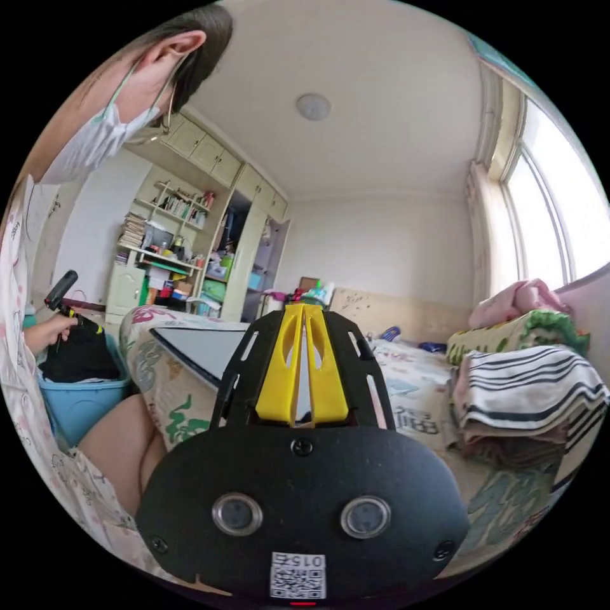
estimated 3D distance, point column 234, row 244 to point column 403, row 197: 4.28 metres
shallower of point column 438, row 332 and point column 234, row 244: Point column 438, row 332
dist point column 405, row 218 to point column 151, row 257: 5.30 metres
d(point column 438, row 332, point column 333, row 164): 4.20 metres
